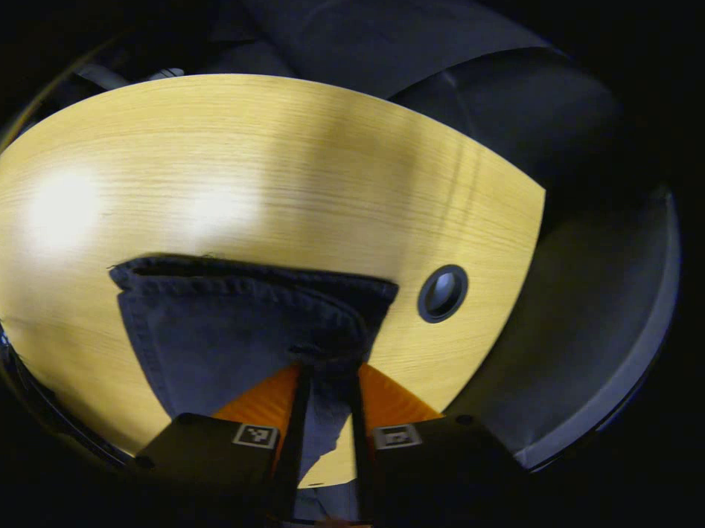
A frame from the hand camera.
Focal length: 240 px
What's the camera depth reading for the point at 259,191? 13.2 cm.
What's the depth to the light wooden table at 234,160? 12.0 cm.
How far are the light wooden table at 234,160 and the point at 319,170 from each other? 5.5 cm.
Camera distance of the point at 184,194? 11.4 cm.
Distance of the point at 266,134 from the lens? 11.9 cm.
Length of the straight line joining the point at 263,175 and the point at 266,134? 3.1 cm.
